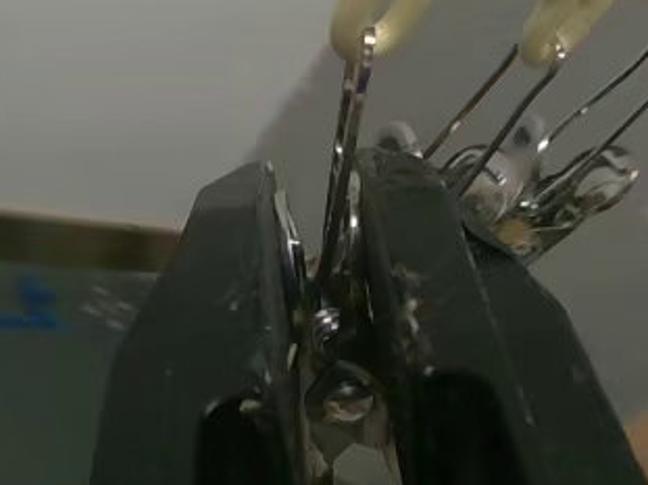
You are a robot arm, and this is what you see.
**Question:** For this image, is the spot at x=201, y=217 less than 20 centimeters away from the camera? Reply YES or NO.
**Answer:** YES

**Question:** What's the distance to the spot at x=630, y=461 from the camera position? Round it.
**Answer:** 7 centimeters

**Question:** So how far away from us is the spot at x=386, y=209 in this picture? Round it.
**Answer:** 8 centimeters

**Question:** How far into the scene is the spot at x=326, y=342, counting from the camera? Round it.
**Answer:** 9 centimeters

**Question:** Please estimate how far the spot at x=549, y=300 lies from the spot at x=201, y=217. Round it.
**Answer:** 3 centimeters

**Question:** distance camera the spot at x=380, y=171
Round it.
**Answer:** 9 centimeters

